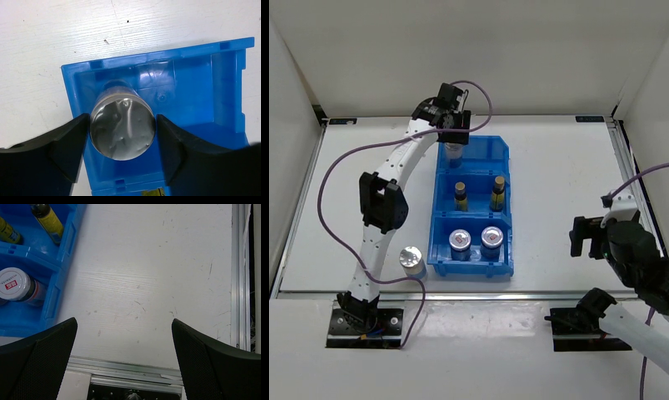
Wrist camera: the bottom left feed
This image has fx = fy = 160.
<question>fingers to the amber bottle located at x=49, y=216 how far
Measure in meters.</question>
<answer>Roughly 0.294 meters</answer>
